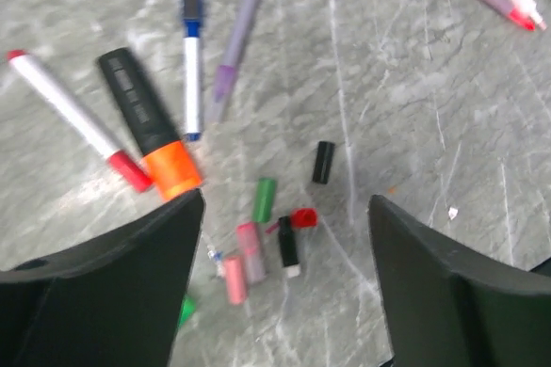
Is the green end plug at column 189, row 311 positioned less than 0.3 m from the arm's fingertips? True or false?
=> true
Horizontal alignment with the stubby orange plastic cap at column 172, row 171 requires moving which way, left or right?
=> left
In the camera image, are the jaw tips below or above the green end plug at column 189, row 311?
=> above
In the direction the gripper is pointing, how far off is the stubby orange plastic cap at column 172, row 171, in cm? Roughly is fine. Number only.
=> 6
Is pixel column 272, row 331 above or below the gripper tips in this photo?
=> below
